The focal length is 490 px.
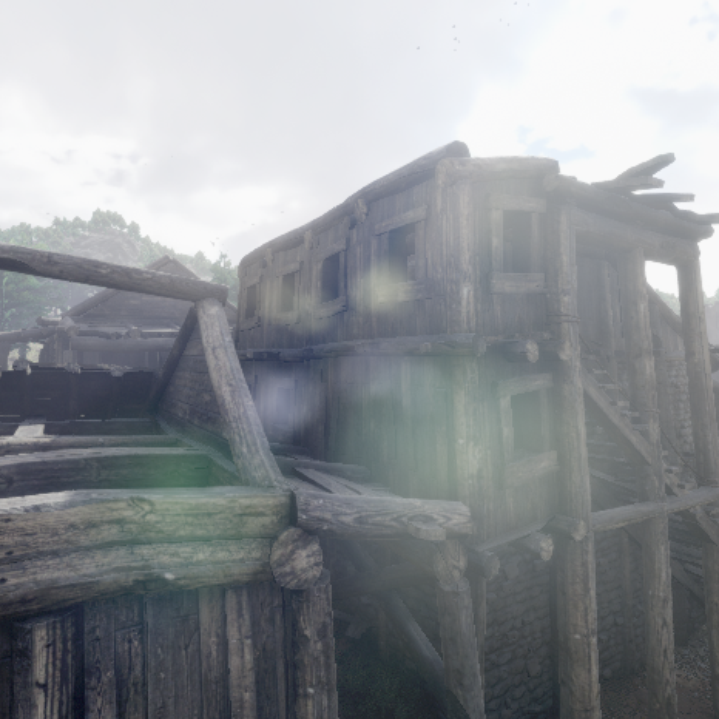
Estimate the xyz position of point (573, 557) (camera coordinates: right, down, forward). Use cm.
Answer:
(330, 306, 797)

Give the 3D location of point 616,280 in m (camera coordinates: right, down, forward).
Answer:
(6.65, -2.09, 13.06)

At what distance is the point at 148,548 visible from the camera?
4.34m

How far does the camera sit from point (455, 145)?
24.2 feet

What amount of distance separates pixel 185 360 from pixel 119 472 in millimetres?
3649

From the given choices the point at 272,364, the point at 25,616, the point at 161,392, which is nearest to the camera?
the point at 25,616

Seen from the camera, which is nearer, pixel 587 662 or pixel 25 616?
pixel 25 616

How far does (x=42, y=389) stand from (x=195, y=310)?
4.41 m

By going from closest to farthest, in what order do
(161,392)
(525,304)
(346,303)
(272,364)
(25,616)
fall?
(25,616) < (525,304) < (346,303) < (161,392) < (272,364)

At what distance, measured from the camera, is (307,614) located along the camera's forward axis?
197 inches

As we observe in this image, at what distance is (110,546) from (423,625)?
8.40 meters

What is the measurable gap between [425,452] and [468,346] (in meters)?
1.89

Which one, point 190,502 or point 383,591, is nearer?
point 190,502

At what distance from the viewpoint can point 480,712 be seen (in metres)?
6.11

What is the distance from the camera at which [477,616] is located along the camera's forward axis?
22.3 feet

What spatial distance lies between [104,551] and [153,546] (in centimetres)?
40

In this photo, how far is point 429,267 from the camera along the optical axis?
297 inches

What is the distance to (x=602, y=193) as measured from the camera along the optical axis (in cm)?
843

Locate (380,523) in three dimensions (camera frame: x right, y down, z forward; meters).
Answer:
(0.22, 1.78, 5.48)

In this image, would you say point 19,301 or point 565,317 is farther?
point 19,301

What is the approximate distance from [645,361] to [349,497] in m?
6.80

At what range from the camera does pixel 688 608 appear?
46.9 feet

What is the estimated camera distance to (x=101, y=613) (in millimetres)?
4155
